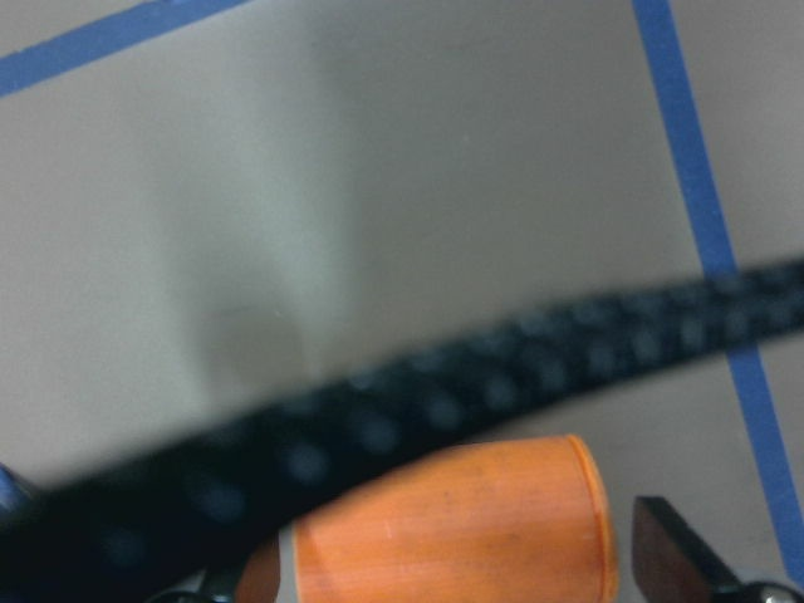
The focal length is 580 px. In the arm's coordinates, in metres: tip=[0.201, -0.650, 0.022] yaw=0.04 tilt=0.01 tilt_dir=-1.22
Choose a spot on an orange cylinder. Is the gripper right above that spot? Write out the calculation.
Orange cylinder: pixel (495, 521)
Where the gripper would land: (450, 512)
Gap right in the image ≈ 0.010 m
Gap up in the image ≈ 0.005 m
Image right, in the arm's axes = (cos(yaw), sin(yaw)) = (cos(0.04), sin(0.04)) = (0.999, 0.040)
Image up, in the arm's axes = (-sin(yaw), cos(yaw)) = (-0.040, 0.999)
Move = gap right × image right + gap up × image up = 0.010 × (0.999, 0.040) + 0.005 × (-0.040, 0.999) = (0.010, 0.005) m
Target = tip + move = (0.201, -0.650) + (0.010, 0.005) = (0.211, -0.645) m
Length of the move = √(0.010² + 0.005²) = 0.011 m
Lined up (within 0.02 m)? 0.011 < 0.02, so yes
